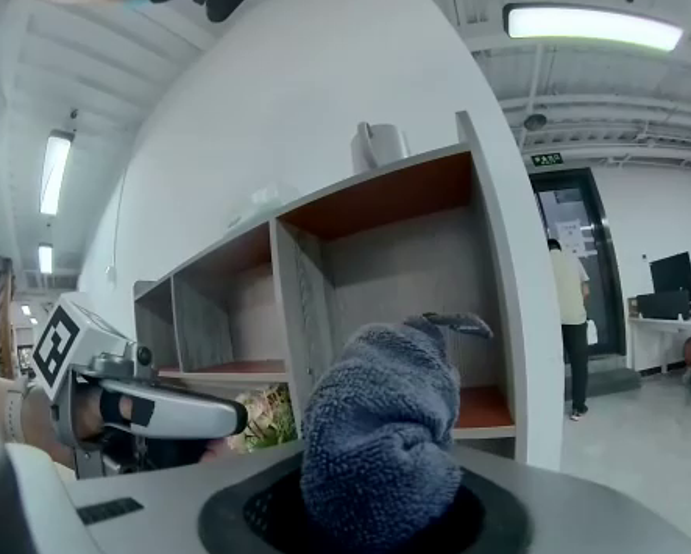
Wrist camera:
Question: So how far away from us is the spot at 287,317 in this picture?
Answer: 29.2 centimeters

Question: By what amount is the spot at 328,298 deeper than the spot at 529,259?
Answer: 11.3 centimeters

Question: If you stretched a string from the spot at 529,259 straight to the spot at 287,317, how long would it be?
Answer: 34.0 centimeters

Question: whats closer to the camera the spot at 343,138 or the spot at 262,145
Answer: the spot at 343,138

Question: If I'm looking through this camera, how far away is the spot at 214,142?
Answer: 67.0 centimeters

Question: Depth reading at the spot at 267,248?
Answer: 41.5 centimeters

